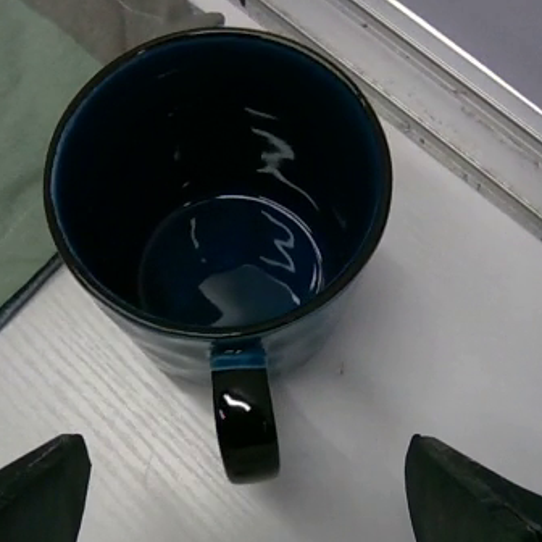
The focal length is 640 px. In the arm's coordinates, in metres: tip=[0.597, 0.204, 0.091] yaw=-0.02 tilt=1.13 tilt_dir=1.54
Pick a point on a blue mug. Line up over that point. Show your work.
Blue mug: pixel (216, 184)
Where the gripper would land: (242, 450)
Error right in the picture ≈ -0.010 m
Error up in the picture ≈ 0.103 m
Picture right, in the arm's axes = (cos(yaw), sin(yaw)) = (cos(-0.02), sin(-0.02)) = (1.000, -0.020)
Picture up, in the arm's axes = (-sin(yaw), cos(yaw)) = (0.020, 1.000)
Move = error right × picture right + error up × picture up = -0.010 × (1.000, -0.020) + 0.103 × (0.020, 1.000) = (-0.008, 0.103) m
New position = tip + move = (0.597, 0.204) + (-0.008, 0.103) = (0.589, 0.307) m
Distance to move = √((-0.008)² + 0.103²) = 0.103 m
Lined up before moving (within 0.02 m)? 0.103 ≥ 0.02, so no
